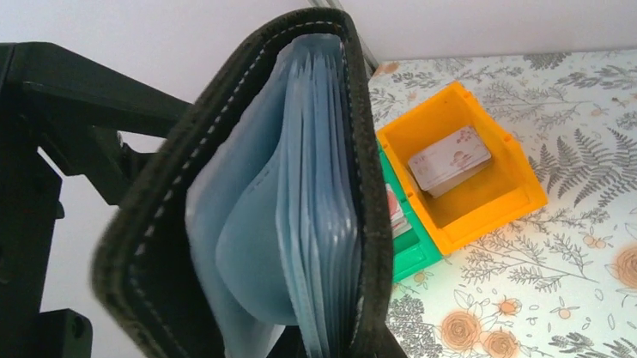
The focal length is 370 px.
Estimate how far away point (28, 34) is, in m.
0.40
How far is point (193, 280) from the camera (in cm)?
7.3
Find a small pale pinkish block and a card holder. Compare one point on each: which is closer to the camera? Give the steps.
Small pale pinkish block: at (449, 157), depth ≈ 44.9 cm
Card holder: at (226, 257), depth ≈ 7.2 cm
Compare the depths: 7.2 < 44.9
Closer: card holder
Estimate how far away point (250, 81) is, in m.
0.08
